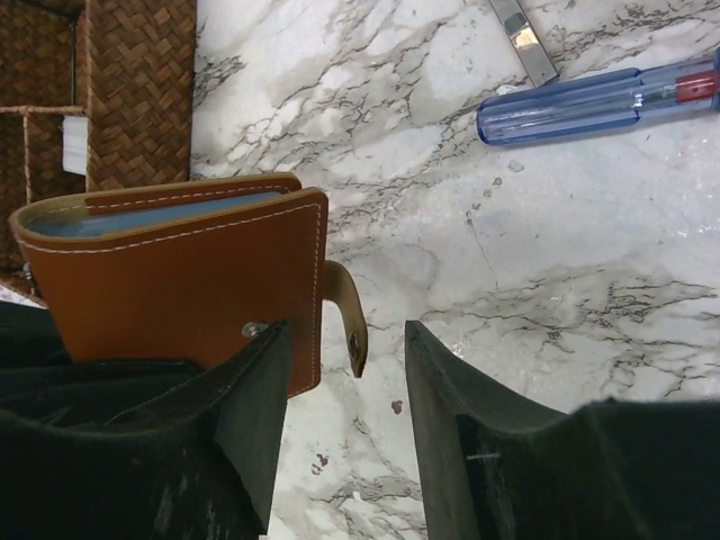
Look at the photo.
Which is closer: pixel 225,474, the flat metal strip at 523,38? Pixel 225,474.
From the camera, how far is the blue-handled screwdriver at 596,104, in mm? 181 mm.
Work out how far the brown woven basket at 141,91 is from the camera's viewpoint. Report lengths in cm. 30.9 cm.
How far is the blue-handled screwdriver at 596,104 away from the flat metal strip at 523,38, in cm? 5.0 cm.
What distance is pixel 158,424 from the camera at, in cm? 6.7 cm.
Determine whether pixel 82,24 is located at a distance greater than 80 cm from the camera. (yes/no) No.
